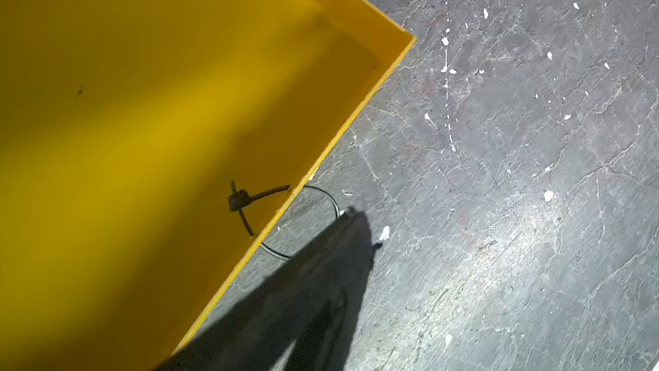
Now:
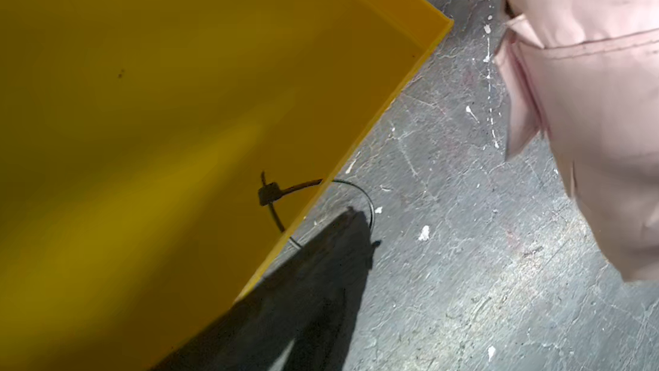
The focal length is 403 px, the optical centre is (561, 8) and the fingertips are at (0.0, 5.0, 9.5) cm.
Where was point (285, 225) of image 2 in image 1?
[255, 229]
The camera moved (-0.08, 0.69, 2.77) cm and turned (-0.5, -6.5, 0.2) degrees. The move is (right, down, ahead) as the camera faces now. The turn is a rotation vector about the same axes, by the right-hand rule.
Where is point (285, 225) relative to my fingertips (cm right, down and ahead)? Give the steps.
Same point in image 1: (255, 229)
Lens distortion: small
With the camera's turn undone = (255, 229) rotated by (0.5, 6.5, -0.2) degrees = (323, 209)
Disparity in x = 323 - 285 = 38 px
Pixels from centre = 323 - 561 = -238 px
Depth = (focal length × move right - pixels from centre × move ahead) / disparity = (403 × (-0.08) - (-238) × 2.77) / 38 = (-32.24 - (-659.26)) / 38 = 627.02 / 38 = 16.5 cm
Right of the camera ≈ -11.3 cm
Down from the camera ≈ 8.3 cm
From the fingertips = (right, down, depth) - fingertips = (-11.3, 8.3, 16.5) - (0.0, 5.0, 9.5) = (-11.3, 3.3, 7.0) cm
Would closing now pinch that exact spot? no
